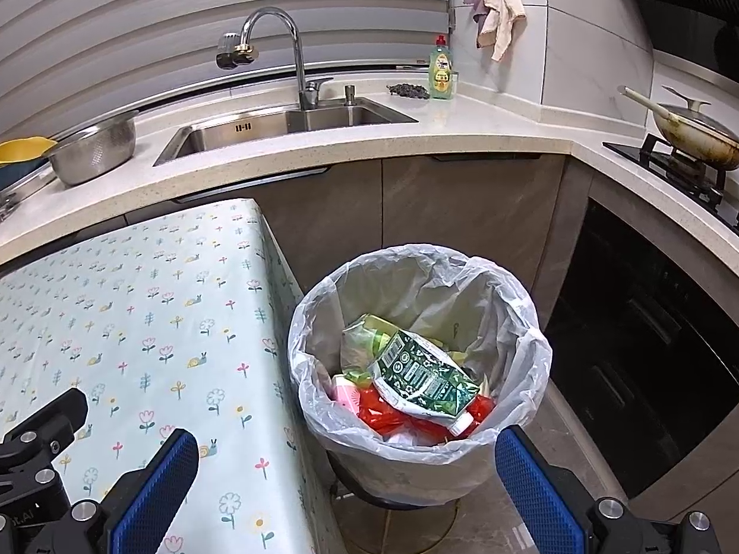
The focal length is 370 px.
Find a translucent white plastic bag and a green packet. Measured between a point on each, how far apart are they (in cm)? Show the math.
Translucent white plastic bag: pixel (441, 294), depth ≈ 43.6 cm
Green packet: pixel (415, 374), depth ≈ 38.8 cm
Offset in the image plane ≈ 10.0 cm
Depth offset = 43.6 - 38.8 = 4.8 cm
Straight-line distance = √(offset in the image plane² + depth offset²) = √(10.0² + 4.8²) = 11.1 cm
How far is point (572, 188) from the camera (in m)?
0.764
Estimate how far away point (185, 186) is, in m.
0.573
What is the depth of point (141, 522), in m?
0.072
